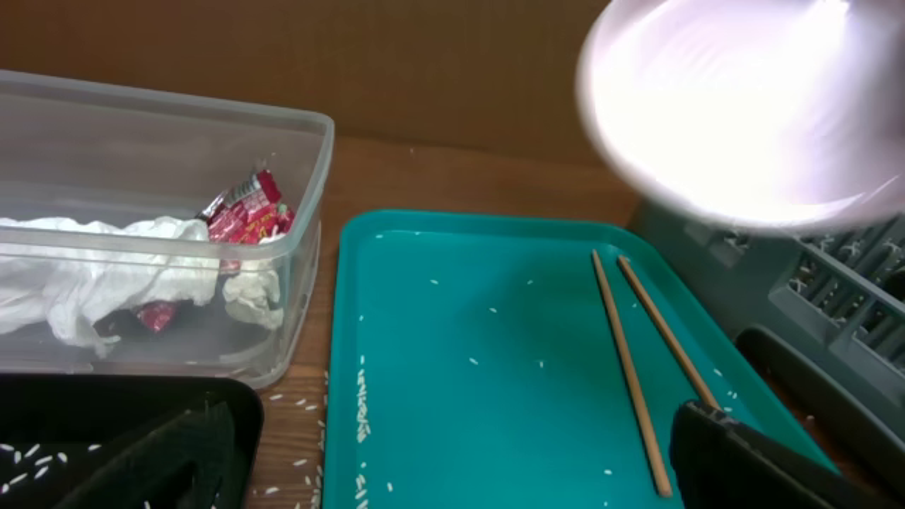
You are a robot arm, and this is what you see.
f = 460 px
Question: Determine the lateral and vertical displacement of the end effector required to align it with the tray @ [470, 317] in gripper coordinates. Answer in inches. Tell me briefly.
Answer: Move the gripper 0.5 inches right and 4.9 inches down.

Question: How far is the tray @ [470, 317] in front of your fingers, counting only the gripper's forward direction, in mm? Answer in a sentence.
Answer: For the fingertips to be even with the tray @ [470, 317], the arm must advance 223 millimeters.

